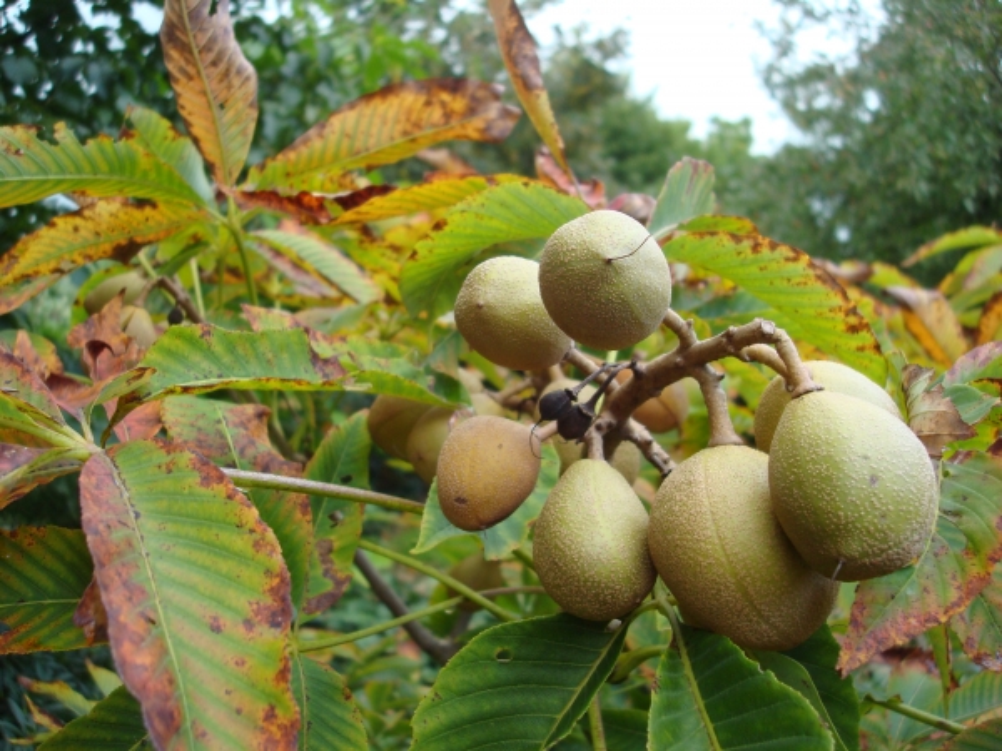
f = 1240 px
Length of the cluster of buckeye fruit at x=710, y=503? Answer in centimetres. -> 13.0 centimetres.
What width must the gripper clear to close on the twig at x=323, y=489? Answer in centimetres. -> 0.4 centimetres.
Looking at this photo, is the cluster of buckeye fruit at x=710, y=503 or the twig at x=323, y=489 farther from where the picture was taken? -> The twig.
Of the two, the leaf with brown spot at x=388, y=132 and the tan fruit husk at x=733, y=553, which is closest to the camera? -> The tan fruit husk.
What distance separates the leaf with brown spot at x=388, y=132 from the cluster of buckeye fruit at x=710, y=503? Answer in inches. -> 8.5 inches.
